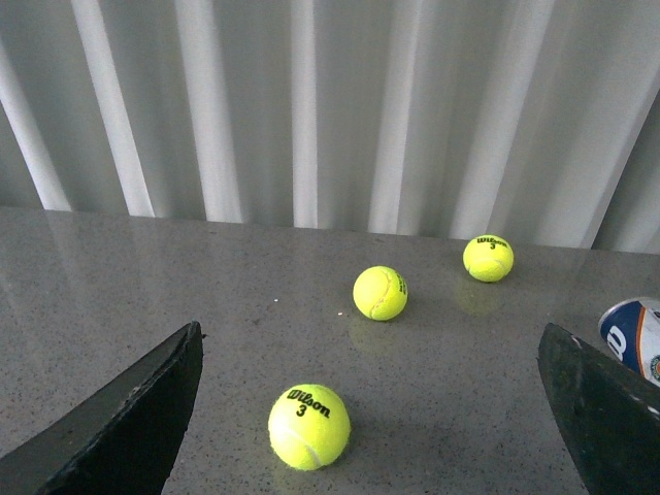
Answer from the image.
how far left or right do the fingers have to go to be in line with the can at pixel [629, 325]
Right: 0.295 m.
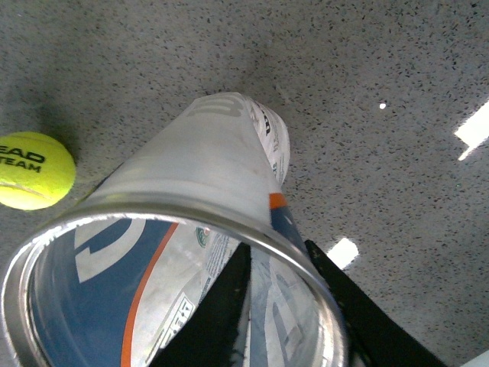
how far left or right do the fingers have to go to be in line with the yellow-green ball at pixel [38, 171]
Left: 0.173 m.
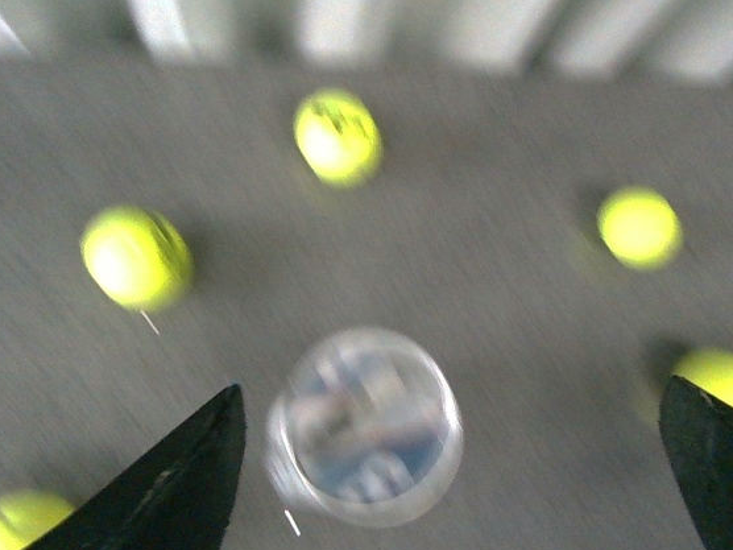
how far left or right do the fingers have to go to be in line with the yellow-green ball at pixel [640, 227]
Right: 0.215 m.
